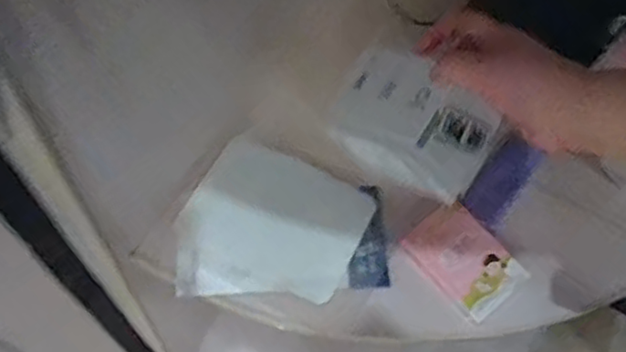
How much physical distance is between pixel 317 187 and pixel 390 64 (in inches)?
6.37

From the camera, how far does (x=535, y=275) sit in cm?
58.6

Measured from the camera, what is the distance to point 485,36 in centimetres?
42.4

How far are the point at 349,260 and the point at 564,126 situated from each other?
0.241 meters

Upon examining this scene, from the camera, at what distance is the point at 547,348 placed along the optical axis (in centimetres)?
116.8

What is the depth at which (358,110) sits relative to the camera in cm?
47.3

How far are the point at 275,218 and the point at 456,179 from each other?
19.2 centimetres

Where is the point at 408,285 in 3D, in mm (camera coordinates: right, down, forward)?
(83, 96, 574)

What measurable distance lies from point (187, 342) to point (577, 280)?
2.155 feet

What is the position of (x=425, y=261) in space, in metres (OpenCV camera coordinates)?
(0.100, 0.076, 0.584)

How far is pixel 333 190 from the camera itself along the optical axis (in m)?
0.602

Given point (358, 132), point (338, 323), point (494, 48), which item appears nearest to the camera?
point (494, 48)

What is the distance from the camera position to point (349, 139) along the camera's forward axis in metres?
0.481

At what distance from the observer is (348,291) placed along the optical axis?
0.562 m

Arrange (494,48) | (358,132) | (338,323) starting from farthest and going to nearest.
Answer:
(338,323) > (358,132) > (494,48)

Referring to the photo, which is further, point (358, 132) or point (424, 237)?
point (424, 237)

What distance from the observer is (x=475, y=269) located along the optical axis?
0.581m

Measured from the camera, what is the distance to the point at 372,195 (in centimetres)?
60.3

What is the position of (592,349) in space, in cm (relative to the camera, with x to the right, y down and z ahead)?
(50.8, 31.6, 119.2)

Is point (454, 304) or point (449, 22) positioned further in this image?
point (454, 304)

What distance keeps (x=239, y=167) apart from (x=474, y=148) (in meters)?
0.227

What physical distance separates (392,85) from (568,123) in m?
0.126

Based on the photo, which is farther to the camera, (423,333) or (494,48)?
(423,333)
